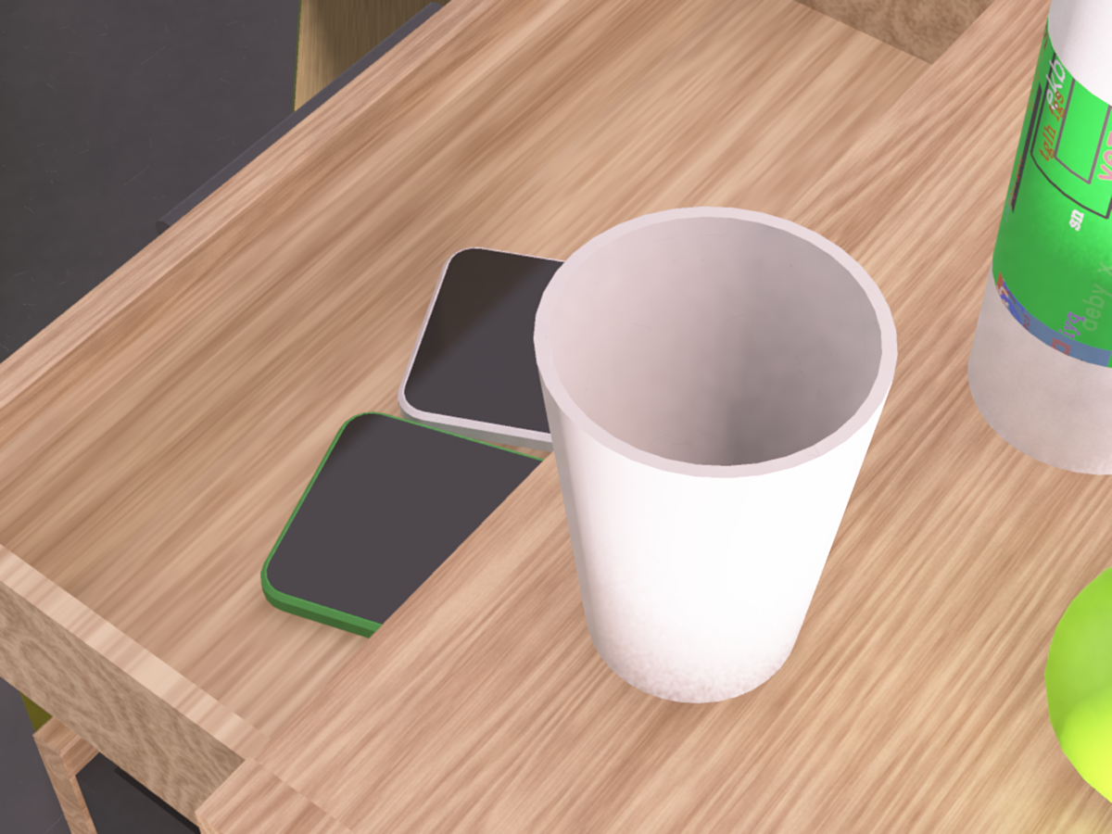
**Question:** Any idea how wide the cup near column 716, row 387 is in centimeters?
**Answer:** 6.7 cm

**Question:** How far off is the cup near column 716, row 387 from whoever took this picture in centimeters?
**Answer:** 46.0 cm

